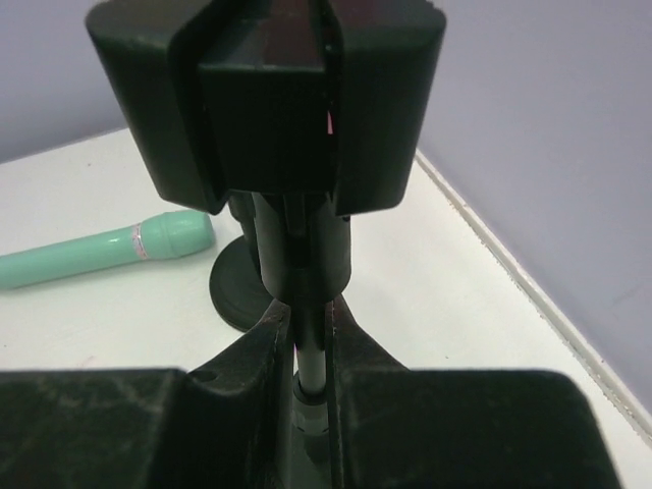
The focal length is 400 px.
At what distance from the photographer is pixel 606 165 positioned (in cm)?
27.7

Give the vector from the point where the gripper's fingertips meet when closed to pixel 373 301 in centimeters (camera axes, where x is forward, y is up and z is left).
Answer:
(22.8, -3.1, -4.8)

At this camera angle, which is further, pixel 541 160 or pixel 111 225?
pixel 111 225

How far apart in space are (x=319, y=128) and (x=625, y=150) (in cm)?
28.5

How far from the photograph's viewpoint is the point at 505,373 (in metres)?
0.034

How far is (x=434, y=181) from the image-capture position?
466 mm

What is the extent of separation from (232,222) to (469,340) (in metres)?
0.263

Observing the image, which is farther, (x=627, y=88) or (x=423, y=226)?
(x=423, y=226)

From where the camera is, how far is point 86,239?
375 millimetres

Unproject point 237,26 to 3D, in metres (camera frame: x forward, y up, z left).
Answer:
(0.060, 0.033, 0.014)

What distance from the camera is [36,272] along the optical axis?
370 millimetres

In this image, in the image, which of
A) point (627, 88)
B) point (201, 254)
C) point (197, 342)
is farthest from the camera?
point (201, 254)

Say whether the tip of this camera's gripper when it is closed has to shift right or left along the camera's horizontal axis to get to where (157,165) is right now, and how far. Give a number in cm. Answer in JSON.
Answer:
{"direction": "left", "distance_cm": 2.1}

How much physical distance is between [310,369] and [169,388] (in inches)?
3.65

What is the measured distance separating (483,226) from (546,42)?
0.187 m

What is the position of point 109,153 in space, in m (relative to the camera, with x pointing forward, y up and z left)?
(0.489, 0.115, 0.270)

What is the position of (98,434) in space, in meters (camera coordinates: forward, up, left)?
(0.031, -0.015, 0.018)

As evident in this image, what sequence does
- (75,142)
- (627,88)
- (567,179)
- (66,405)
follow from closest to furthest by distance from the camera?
(66,405)
(627,88)
(567,179)
(75,142)

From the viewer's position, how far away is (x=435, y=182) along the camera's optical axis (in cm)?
46.3

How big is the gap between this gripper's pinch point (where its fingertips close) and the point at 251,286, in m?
0.229

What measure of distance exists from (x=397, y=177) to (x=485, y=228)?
38.6cm

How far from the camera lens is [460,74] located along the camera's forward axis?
0.374 m

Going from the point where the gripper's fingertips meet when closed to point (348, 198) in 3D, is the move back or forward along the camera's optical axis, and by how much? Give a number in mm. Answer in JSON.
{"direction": "back", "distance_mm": 81}

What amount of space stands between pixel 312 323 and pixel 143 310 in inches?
12.34

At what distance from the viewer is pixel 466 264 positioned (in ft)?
1.309

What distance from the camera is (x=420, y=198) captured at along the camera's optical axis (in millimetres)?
446

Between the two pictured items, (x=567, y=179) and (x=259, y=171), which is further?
(x=567, y=179)
